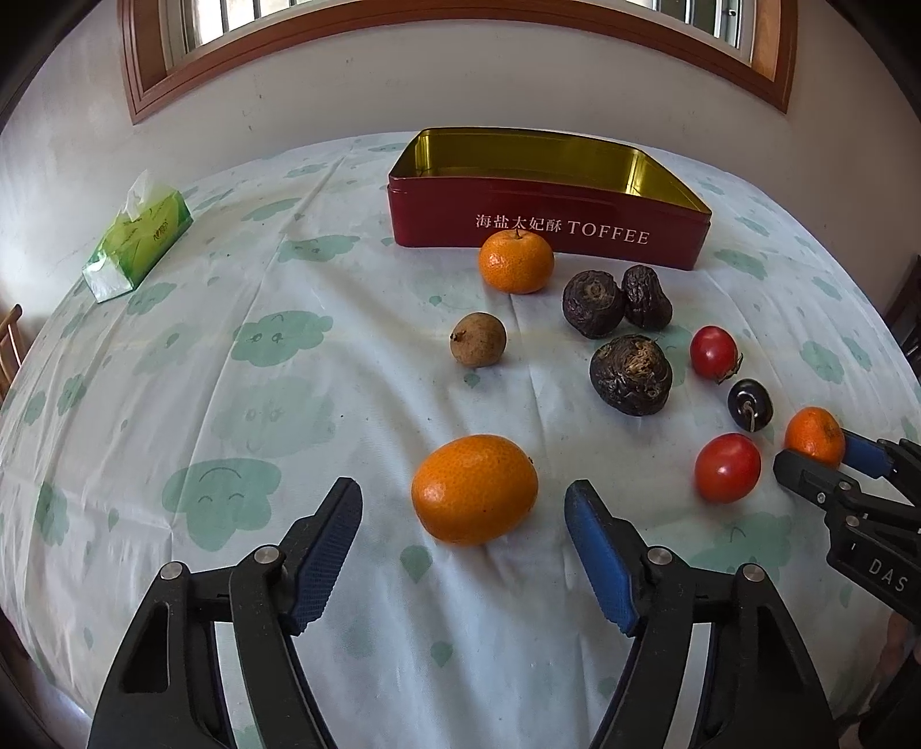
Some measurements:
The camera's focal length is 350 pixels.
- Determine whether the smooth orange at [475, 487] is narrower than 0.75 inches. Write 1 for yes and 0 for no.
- 0
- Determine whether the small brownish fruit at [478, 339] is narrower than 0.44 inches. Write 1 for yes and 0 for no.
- 0
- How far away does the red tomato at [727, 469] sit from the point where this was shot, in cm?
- 10.7 centimetres
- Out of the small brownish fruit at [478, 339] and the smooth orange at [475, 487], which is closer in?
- The smooth orange
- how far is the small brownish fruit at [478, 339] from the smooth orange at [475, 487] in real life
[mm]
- 70 millimetres
